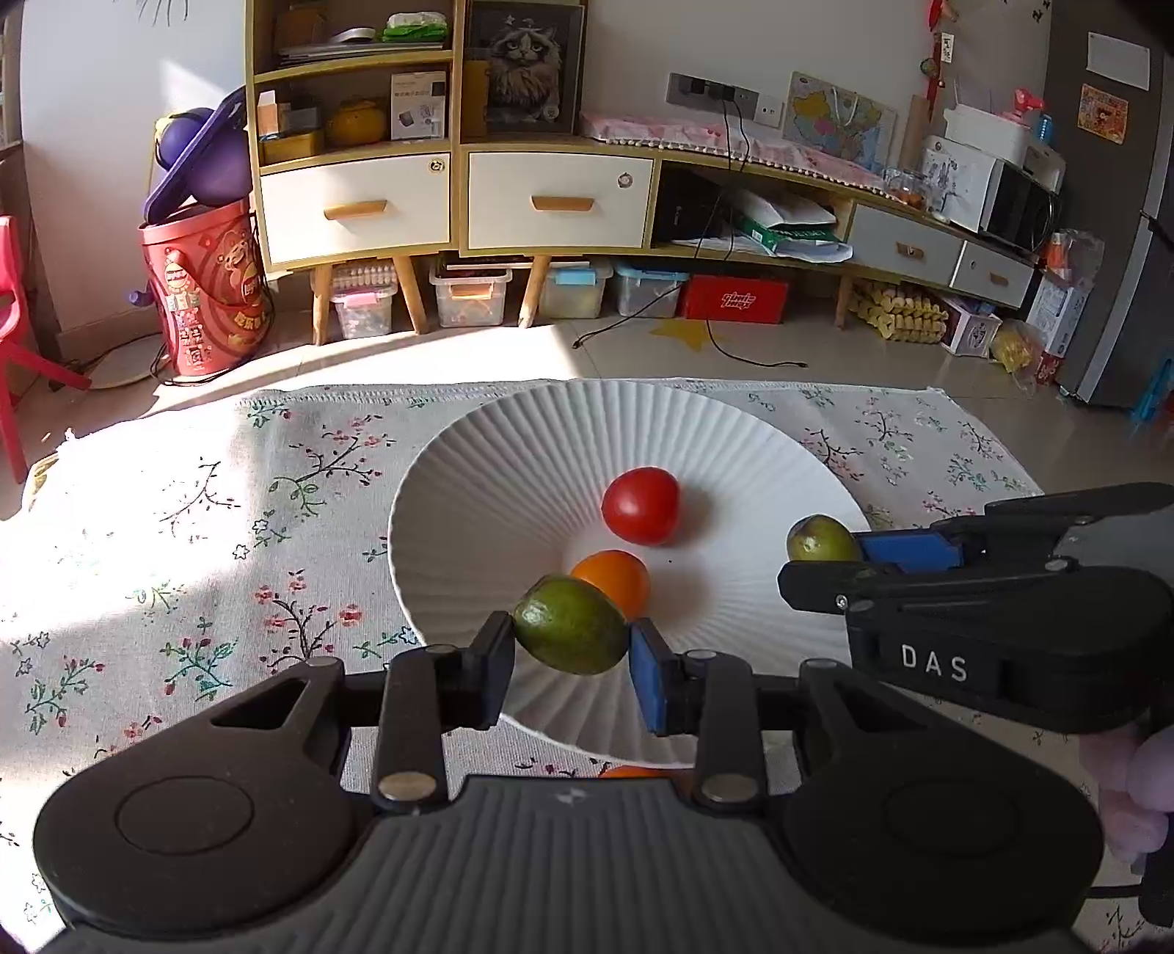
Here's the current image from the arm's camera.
Which of these two is further from the camera: the green fruit near 564,621, the red tomato near 642,501? the red tomato
How wide must the gripper open to fit around the green fruit near 564,621? No need to be exact. about 31 millimeters
depth check: the red bucket near 202,260 vs the cloth near 193,551, which is farther the red bucket
How far should the jaws open to grab the red tomato near 642,501? No need to be exact. about 36 millimeters
